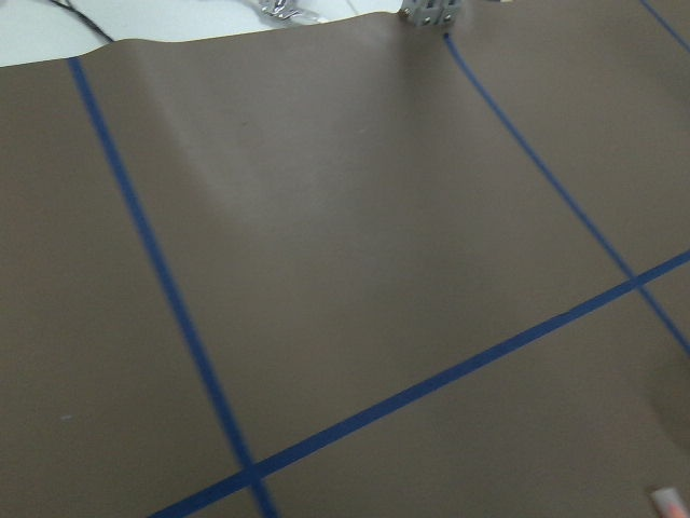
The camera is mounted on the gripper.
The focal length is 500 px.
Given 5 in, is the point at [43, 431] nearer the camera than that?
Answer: no
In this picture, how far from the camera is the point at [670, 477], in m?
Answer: Its depth is about 0.399 m.
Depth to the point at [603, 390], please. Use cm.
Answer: The point at [603, 390] sits about 42.3 cm away.
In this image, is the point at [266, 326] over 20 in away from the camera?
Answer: no
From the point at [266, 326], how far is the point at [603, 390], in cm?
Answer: Approximately 28.8 cm.
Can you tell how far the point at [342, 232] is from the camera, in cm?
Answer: I'd estimate 43.9 cm.
